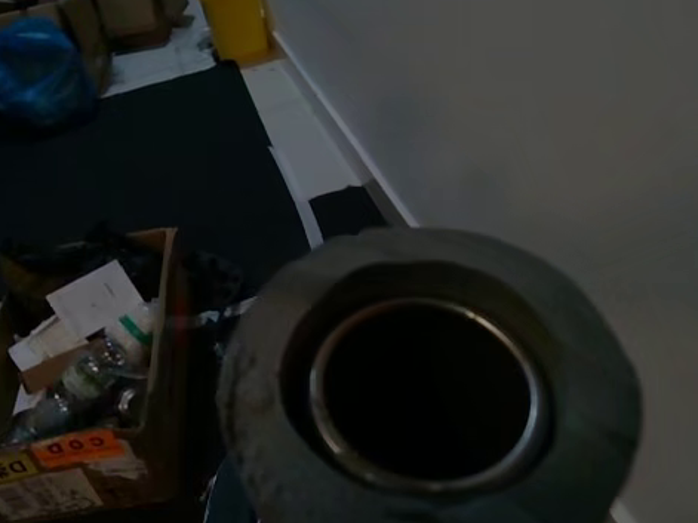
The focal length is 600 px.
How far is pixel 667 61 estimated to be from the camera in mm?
451

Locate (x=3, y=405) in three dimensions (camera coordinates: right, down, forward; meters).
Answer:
(-0.558, 0.233, 0.945)

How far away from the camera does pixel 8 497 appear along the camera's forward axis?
83.8 cm

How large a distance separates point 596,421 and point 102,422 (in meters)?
0.910

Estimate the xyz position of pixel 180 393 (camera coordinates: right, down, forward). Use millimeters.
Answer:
(-282, 220, 991)

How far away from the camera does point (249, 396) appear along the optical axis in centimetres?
8.3

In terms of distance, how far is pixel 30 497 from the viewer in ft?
2.779

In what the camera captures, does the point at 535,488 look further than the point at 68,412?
No

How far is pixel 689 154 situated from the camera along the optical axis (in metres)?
0.458

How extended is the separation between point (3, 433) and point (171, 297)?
1.094 ft

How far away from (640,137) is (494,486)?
492 mm

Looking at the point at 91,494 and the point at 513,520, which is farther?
the point at 91,494

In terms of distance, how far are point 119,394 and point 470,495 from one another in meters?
0.925

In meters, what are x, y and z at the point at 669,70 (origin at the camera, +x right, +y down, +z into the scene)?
(0.231, -0.138, 0.452)

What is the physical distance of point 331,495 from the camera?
0.245 feet

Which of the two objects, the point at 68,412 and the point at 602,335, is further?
the point at 68,412

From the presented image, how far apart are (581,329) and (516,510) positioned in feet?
0.090

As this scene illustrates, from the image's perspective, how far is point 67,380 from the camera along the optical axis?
0.881 m

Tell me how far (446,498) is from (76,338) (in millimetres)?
1024

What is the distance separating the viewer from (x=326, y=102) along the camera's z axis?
1.608m

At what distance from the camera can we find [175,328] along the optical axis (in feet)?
3.321
